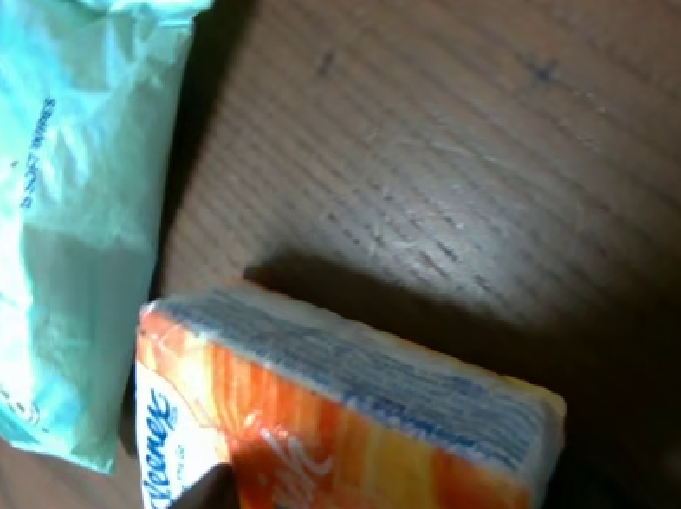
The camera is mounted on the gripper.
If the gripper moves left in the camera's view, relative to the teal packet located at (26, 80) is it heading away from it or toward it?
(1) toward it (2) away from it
1
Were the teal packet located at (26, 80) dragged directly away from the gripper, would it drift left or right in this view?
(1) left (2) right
1
